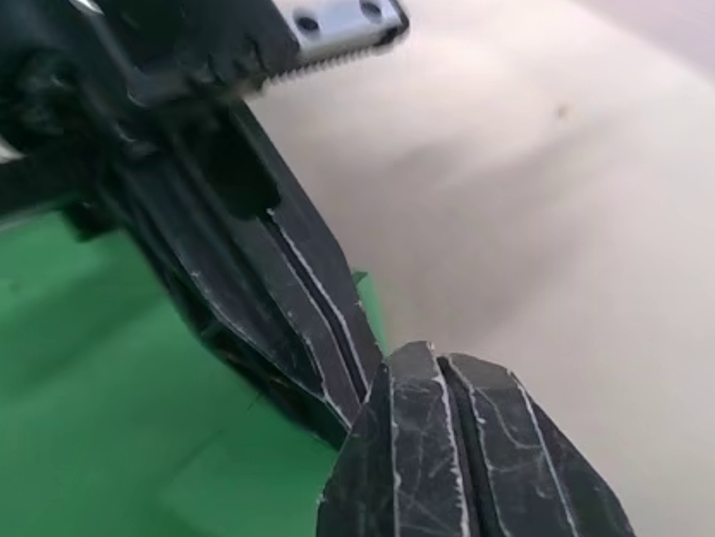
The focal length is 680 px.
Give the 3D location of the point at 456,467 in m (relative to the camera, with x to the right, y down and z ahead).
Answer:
(0.010, 0.020, 0.066)

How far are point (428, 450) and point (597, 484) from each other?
1.7 centimetres

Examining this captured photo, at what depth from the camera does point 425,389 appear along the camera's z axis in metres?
0.077

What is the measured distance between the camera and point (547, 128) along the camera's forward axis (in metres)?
0.226

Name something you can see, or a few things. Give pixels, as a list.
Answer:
- green paper [0,534]

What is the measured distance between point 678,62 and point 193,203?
0.218 m

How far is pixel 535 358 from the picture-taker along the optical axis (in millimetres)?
160

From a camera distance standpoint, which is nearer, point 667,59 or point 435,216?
point 435,216

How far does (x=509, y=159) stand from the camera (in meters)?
0.214

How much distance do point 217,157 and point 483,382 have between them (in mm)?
75

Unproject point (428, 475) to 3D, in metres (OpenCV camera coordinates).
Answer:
(0.007, 0.020, 0.065)

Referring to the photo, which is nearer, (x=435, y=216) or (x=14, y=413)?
(x=14, y=413)

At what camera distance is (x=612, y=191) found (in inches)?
8.06

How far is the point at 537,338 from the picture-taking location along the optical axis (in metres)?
0.164

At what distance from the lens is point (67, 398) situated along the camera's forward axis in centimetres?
15.5

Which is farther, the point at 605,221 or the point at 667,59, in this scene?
the point at 667,59

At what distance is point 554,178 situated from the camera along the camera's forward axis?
0.208 metres
